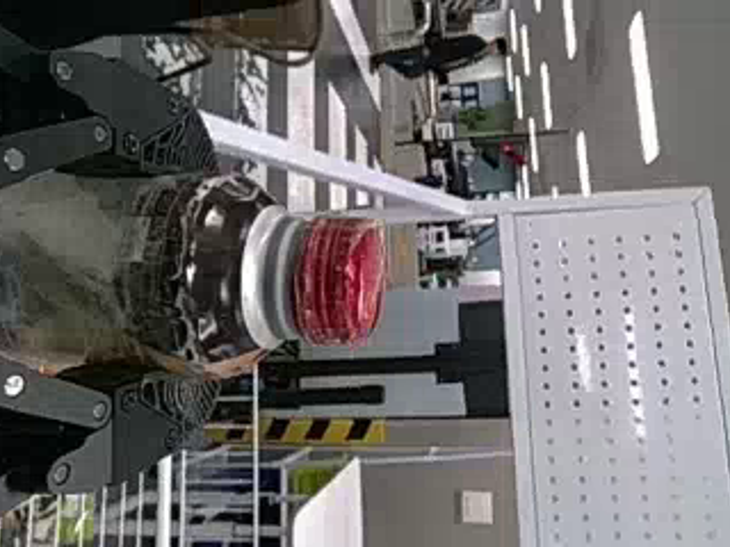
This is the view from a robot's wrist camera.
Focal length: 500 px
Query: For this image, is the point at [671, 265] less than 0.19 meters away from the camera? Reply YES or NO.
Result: NO
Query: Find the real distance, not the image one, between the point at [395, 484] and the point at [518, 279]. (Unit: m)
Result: Roughly 1.83 meters
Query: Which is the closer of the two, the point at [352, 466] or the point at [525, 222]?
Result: The point at [525, 222]
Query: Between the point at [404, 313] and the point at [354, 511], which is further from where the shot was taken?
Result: The point at [404, 313]
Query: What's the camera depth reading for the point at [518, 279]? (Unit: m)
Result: Roughly 0.45 meters
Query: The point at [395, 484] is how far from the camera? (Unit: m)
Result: Roughly 2.05 meters
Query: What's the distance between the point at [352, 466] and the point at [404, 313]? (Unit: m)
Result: Roughly 0.79 meters
